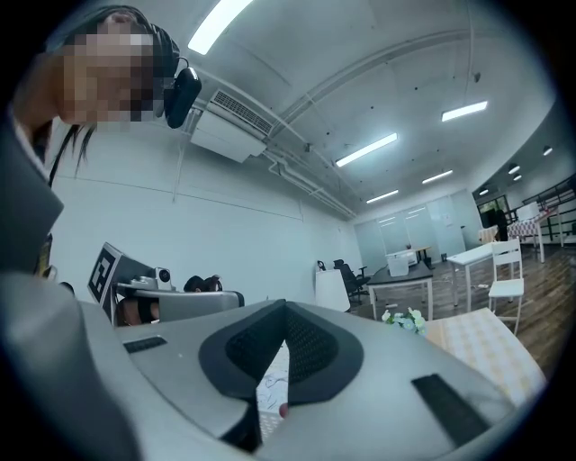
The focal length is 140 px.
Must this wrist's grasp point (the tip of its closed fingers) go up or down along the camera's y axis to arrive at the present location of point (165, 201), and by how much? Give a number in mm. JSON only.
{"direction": "up", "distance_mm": 362}

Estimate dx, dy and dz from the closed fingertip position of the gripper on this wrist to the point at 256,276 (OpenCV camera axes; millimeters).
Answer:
(-443, 630, 1733)

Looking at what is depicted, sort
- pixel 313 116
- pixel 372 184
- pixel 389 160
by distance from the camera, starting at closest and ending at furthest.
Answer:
pixel 313 116, pixel 389 160, pixel 372 184

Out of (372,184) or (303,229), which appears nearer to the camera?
(303,229)

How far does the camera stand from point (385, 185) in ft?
15.726

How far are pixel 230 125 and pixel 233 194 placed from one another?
951 millimetres

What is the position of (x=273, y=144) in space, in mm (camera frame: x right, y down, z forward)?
(-261, -1421, 2065)

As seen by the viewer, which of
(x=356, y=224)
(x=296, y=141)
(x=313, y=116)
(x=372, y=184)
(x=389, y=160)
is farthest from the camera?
(x=356, y=224)

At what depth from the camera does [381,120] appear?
6.683ft

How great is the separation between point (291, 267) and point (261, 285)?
2.343 feet

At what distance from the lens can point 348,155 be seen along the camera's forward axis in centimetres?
210.2

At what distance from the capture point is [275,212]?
2545mm

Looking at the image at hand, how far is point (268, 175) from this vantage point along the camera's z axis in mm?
2703

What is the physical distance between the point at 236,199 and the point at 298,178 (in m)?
1.329

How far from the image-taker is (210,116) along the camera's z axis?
3.750 ft

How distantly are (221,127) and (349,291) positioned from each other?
3.483 meters

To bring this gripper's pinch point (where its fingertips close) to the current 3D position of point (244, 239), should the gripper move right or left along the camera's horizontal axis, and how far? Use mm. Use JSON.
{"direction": "left", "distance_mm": 622}

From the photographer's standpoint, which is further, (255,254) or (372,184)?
(372,184)

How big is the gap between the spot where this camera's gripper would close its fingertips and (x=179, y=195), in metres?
1.833

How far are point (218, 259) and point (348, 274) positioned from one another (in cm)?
299.7

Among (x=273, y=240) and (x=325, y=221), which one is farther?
(x=325, y=221)

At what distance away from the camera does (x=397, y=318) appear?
383 mm

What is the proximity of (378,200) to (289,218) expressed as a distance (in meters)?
4.539

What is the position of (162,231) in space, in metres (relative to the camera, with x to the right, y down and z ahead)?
(-1.321, 0.032, 1.118)

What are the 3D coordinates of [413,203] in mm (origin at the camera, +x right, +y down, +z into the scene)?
(4775, -986, 4061)

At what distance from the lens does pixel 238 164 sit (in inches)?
84.58

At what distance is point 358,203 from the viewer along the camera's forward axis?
5.707 meters
